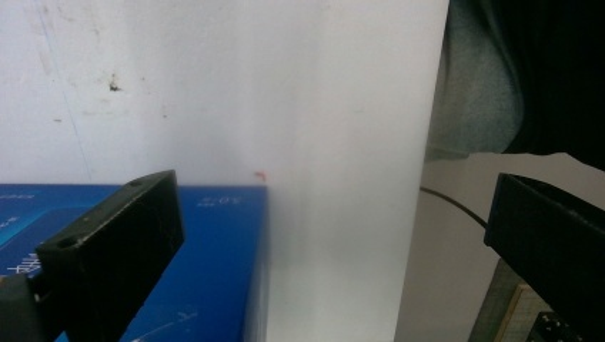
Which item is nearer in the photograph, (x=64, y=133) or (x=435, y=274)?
(x=64, y=133)

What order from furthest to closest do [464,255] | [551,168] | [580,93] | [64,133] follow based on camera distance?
[464,255], [551,168], [580,93], [64,133]

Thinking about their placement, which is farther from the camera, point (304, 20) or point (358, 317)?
point (358, 317)

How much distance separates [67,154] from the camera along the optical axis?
262 millimetres

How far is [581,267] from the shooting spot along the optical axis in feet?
0.215

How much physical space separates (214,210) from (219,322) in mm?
106

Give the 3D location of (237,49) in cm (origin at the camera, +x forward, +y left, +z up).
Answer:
(23.4, 4.9, 9.3)

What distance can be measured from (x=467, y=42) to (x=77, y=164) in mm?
406

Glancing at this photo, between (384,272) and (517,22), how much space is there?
11.15 inches

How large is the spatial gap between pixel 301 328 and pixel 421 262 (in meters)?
0.834

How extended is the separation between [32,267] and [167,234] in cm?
14.6

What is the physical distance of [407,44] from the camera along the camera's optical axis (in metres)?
0.236

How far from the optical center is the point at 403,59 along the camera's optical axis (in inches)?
9.45

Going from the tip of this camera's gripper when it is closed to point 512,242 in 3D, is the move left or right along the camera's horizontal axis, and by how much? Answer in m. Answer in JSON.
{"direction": "right", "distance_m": 0.048}

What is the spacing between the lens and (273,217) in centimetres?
29.3

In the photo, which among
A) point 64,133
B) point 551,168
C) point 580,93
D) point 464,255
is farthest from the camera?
point 464,255

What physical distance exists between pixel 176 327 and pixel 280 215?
0.156 metres

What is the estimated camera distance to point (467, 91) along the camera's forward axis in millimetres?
343

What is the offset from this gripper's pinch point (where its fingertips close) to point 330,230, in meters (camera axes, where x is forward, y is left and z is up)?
(0.186, -0.017, -0.049)

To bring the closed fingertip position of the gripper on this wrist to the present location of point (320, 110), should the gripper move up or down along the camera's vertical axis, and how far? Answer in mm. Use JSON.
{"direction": "up", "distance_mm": 57}

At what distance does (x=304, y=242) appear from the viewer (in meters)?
0.305

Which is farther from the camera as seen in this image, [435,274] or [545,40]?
[435,274]

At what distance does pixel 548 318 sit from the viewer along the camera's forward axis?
45.87 inches

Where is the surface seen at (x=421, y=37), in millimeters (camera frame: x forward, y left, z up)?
(234, -90, 102)

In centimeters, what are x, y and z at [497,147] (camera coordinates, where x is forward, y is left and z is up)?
(37.4, -23.6, 2.9)

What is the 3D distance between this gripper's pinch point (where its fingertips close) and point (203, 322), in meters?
0.092

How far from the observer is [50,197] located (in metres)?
0.246
